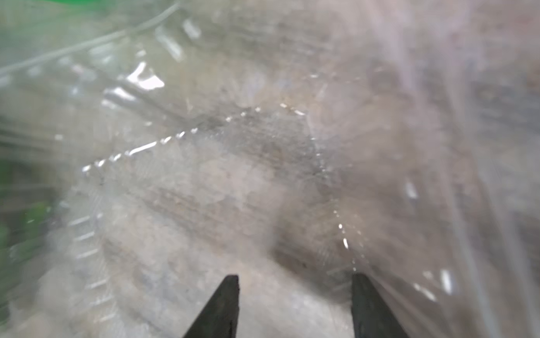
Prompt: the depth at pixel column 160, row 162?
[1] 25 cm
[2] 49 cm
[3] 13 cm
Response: [3] 13 cm

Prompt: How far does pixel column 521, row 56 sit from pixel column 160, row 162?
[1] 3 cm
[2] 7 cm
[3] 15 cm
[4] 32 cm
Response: [3] 15 cm

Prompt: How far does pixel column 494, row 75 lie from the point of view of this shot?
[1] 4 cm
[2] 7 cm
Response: [2] 7 cm

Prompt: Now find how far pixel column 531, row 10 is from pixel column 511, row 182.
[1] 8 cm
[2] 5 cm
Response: [2] 5 cm

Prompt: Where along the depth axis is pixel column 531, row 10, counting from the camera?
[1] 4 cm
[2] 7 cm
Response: [2] 7 cm

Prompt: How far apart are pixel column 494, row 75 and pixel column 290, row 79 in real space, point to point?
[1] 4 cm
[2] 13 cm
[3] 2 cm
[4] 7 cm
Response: [4] 7 cm

